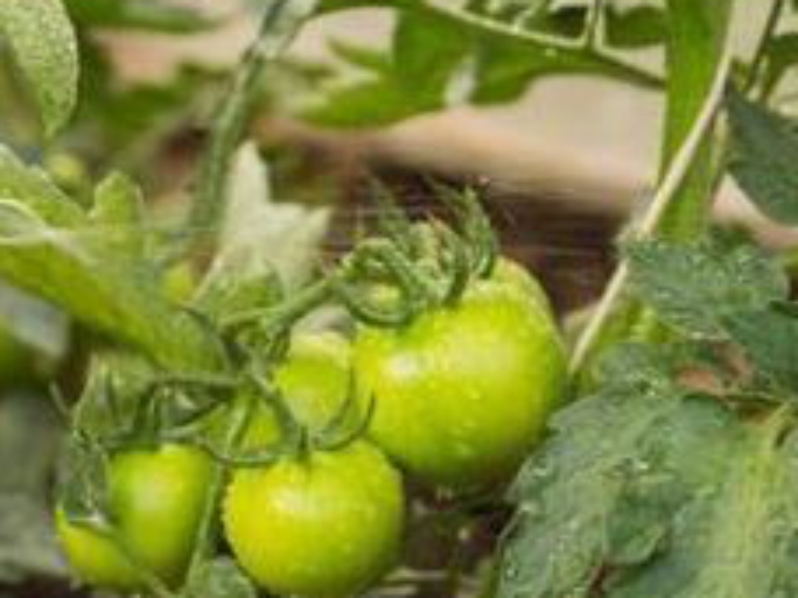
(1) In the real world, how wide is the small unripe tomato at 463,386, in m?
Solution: I'd say 0.05 metres.
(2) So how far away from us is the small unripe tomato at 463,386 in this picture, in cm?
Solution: 109 centimetres, roughly.
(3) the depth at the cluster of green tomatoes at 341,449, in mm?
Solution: I'd say 1093 millimetres.
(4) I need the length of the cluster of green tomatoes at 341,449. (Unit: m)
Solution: About 0.12 metres, I think.
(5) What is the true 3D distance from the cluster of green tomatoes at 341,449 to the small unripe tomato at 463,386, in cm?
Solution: Roughly 3 centimetres.
